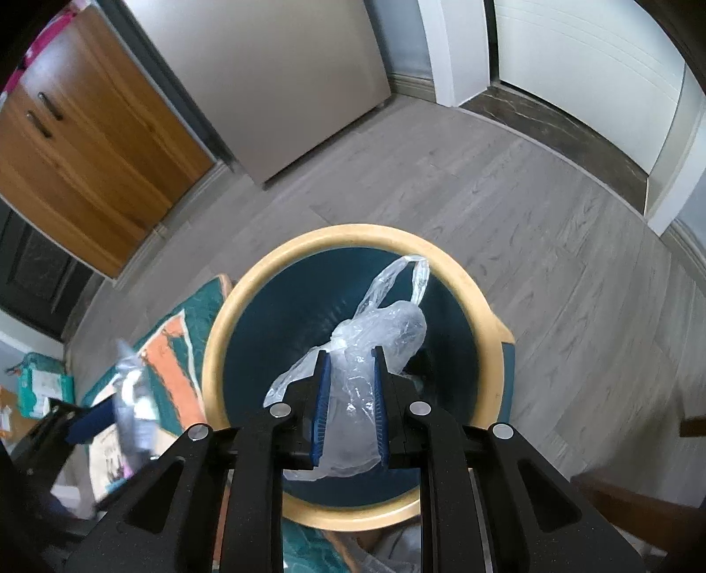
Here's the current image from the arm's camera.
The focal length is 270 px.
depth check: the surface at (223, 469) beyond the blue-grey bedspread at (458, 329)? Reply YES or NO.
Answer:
Not found.
Locate a grey panel and estimate the distance from the camera (centimeters).
Answer:
(274, 75), 50 cm
Between the surface at (466, 83) and the surface at (387, 218), how far is it in centimeters? Digits only.
Answer:
62
Tell me the distance from the viewpoint to the grey wood floor at (508, 212). (in centimeters) Digits only.
Answer:
50
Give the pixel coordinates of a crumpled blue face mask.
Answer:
Can't see any crumpled blue face mask.
